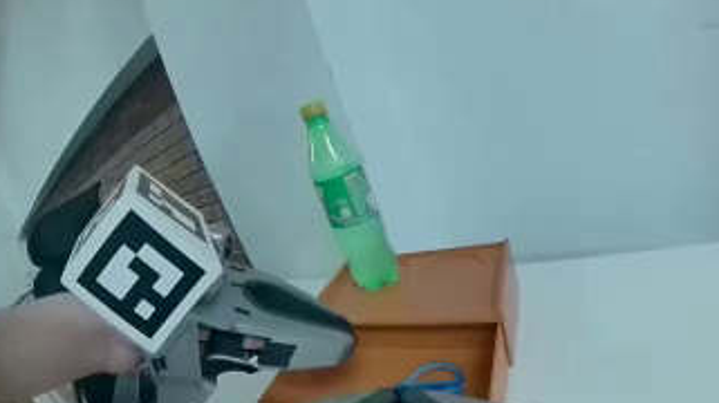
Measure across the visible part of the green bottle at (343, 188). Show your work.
True span ≈ 23.6 cm
Endpoints: (309, 103), (382, 285)
Span in pixels = √((382 - 309)² + (285 - 103)²) = 196 px
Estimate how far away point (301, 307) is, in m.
0.26
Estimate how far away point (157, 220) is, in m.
0.14
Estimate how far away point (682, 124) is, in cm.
46.6
